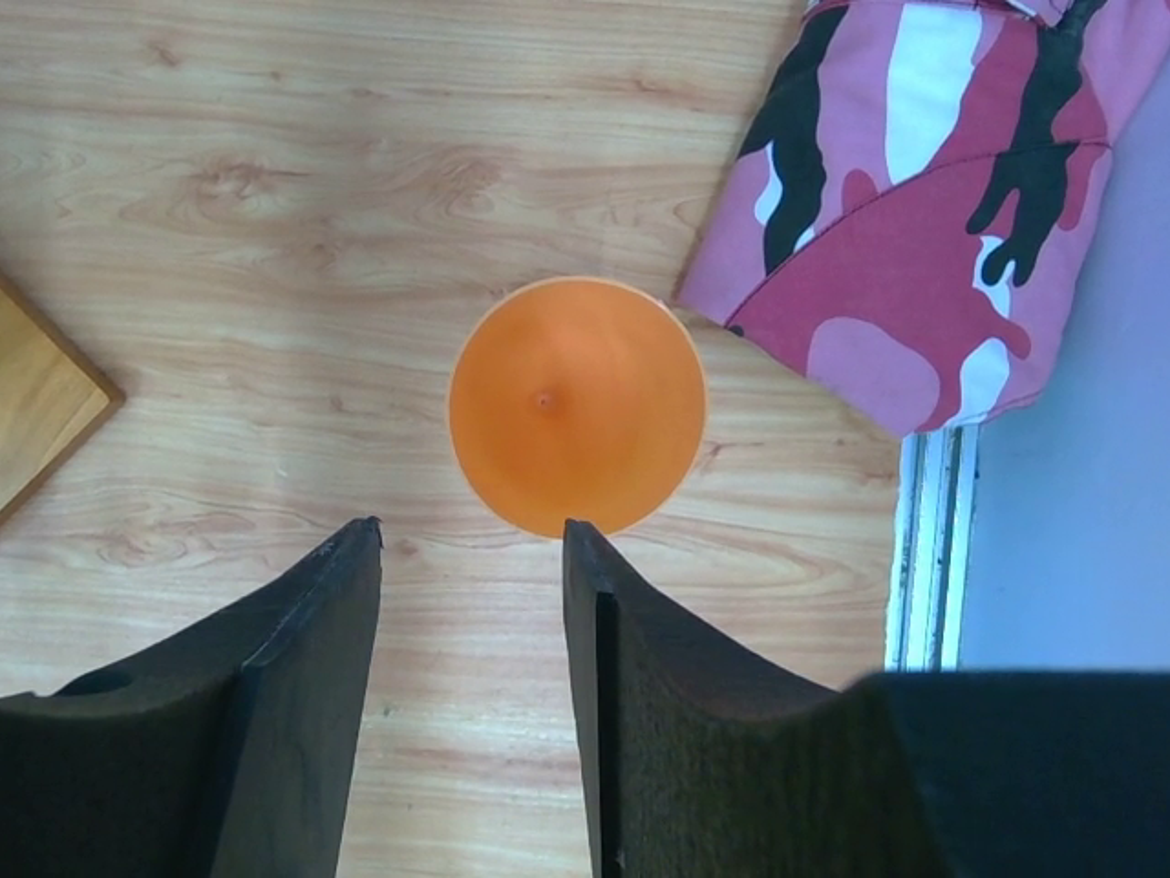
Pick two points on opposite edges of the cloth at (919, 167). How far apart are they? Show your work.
True size ≈ 16.5 cm
Edges: (762, 107), (1093, 235)
Apparent size = sqrt((1093 - 762)^2 + (235 - 107)^2) = 355 px
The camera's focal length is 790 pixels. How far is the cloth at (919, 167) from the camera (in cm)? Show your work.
Depth = focal length * true size / apparent size = 790 * 16.5 / 355 = 36.7 cm
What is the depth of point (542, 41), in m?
0.40
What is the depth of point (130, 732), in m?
0.05
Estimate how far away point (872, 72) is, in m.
0.35
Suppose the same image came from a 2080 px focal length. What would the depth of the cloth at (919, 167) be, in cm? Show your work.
Depth = focal length * true size / apparent size = 2080 * 16.5 / 355 = 96.7 cm
